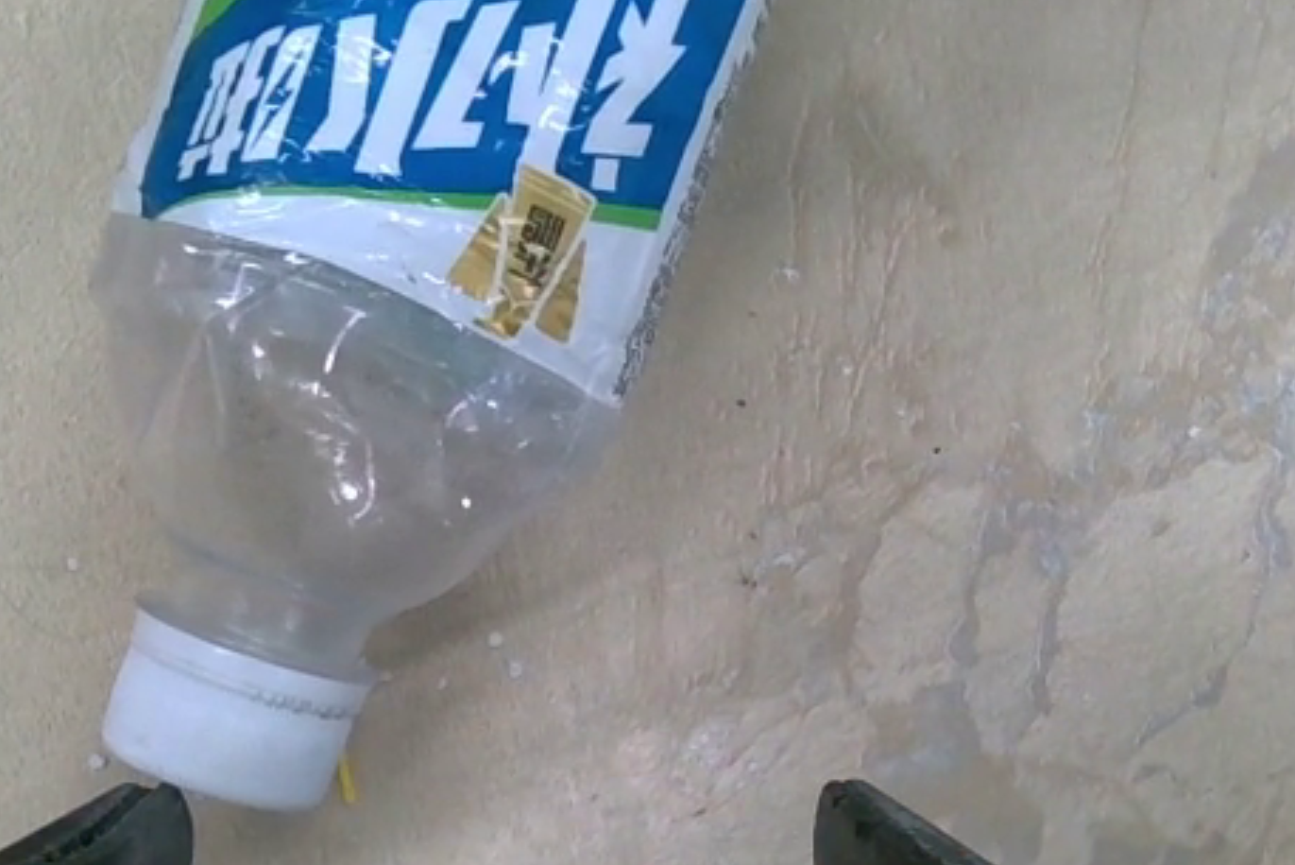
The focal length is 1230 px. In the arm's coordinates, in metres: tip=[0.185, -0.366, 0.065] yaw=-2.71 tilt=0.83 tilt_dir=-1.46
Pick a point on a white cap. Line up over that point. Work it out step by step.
White cap: pixel (228, 724)
Spot straight below the gripper: (406, 737)
Offset right in the image ≈ -0.032 m
Offset up in the image ≈ 0.010 m
Image right, in the arm's axes = (cos(yaw), sin(yaw)) = (cos(-2.71), sin(-2.71)) = (-0.908, -0.418)
Image up, in the arm's axes = (-sin(yaw), cos(yaw)) = (0.418, -0.908)
Move = offset right × image right + offset up × image up = -0.032 × (-0.908, -0.418) + 0.010 × (0.418, -0.908) = (0.033, 0.004) m
Target = tip + move = (0.185, -0.366) + (0.033, 0.004) = (0.218, -0.362) m
Length of the move = √(0.033² + 0.004²) = 0.033 m
Lined up to begin with (within 0.02 m)? 0.033 ≥ 0.02, so no
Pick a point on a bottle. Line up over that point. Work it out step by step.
Bottle: pixel (412, 177)
Spot straight below the gripper: (406, 737)
Offset right in the image ≈ -0.014 m
Offset up in the image ≈ 0.069 m
Image right, in the arm's axes = (cos(yaw), sin(yaw)) = (cos(-2.71), sin(-2.71)) = (-0.908, -0.418)
Image up, in the arm's axes = (-sin(yaw), cos(yaw)) = (0.418, -0.908)
Move = offset right × image right + offset up × image up = -0.014 × (-0.908, -0.418) + 0.069 × (0.418, -0.908) = (0.042, -0.057) m
Target = tip + move = (0.185, -0.366) + (0.042, -0.057) = (0.227, -0.423) m
Length of the move = √(0.042² + (-0.057)²) = 0.071 m
Lined up to begin with (within 0.02 m)? 0.071 ≥ 0.02, so no
